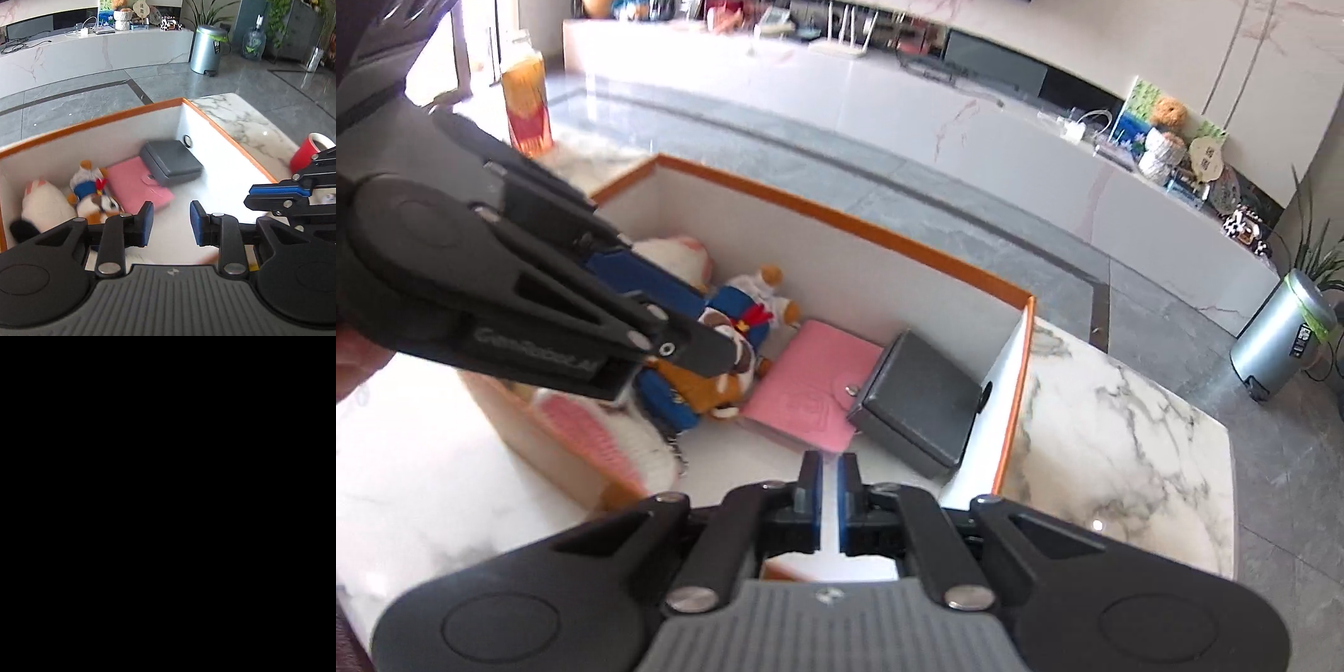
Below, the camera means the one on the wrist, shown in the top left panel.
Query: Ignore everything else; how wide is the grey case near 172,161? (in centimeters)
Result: 8.8 cm.
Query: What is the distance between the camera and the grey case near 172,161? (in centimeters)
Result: 32.4 cm.
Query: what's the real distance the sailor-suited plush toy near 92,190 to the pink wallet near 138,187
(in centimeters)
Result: 7.4 cm.
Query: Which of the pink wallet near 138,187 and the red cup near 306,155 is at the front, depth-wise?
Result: The pink wallet.
